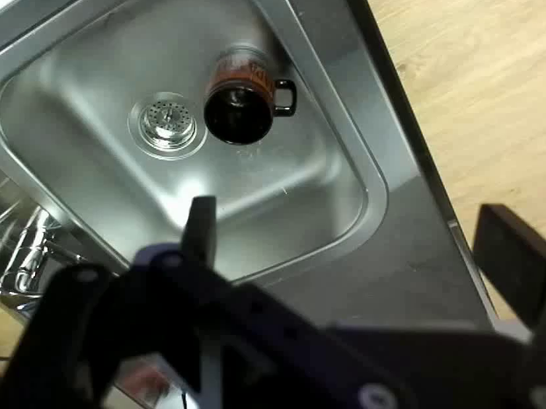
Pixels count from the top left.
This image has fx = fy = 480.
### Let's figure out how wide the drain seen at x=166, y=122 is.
approximately 3.3 inches

